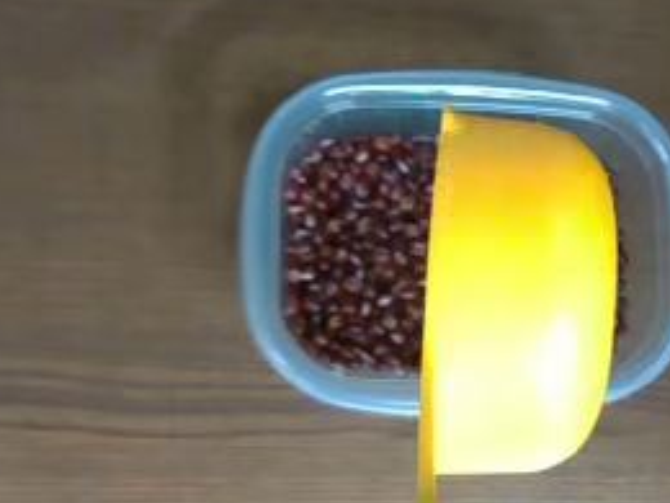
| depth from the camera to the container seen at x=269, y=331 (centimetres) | 28.1 |
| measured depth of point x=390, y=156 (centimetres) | 32.1 |
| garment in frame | 0 |
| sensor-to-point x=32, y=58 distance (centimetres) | 36.3 |
